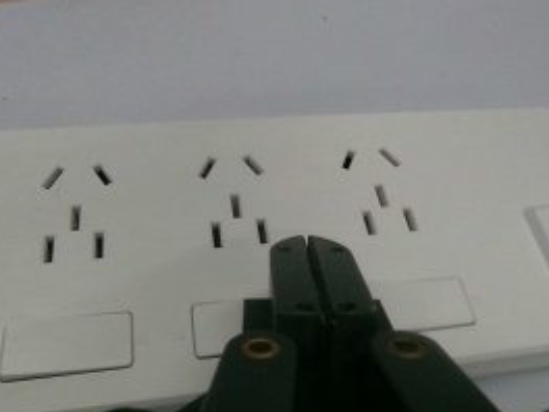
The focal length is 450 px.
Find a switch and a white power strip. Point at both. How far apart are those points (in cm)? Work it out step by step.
Switch: at (71, 344), depth ≈ 10.5 cm
White power strip: at (71, 263), depth ≈ 11.6 cm
Gap in the image plane ≈ 1.9 cm
Depth gap = 11.6 - 10.5 = 1.1 cm
Distance = sqrt(gap in the image plane^2 + depth gap^2) = sqrt(1.9^2 + 1.1^2) = 2.2 cm
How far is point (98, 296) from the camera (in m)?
0.11
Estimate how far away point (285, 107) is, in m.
0.18
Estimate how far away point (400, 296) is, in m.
0.12
